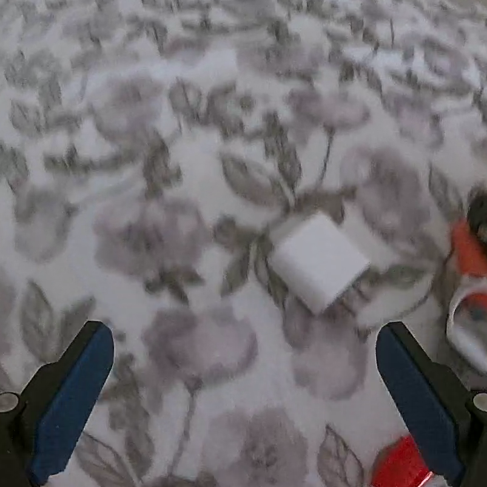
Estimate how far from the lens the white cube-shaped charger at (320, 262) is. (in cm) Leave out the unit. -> 19.8
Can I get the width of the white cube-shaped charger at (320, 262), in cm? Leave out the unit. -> 4.4
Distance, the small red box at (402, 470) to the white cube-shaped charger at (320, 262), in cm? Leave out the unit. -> 12.7
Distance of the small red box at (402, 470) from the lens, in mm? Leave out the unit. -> 154
